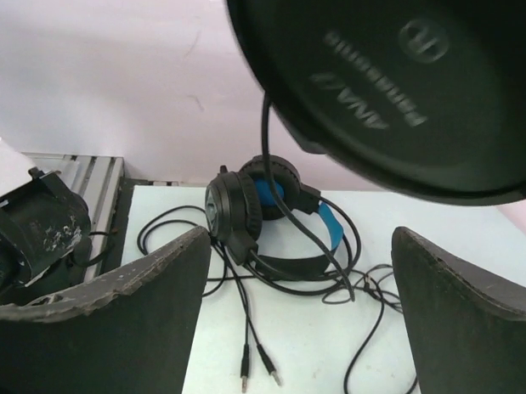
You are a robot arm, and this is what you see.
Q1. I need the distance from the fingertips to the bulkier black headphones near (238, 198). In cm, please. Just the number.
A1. 32.0

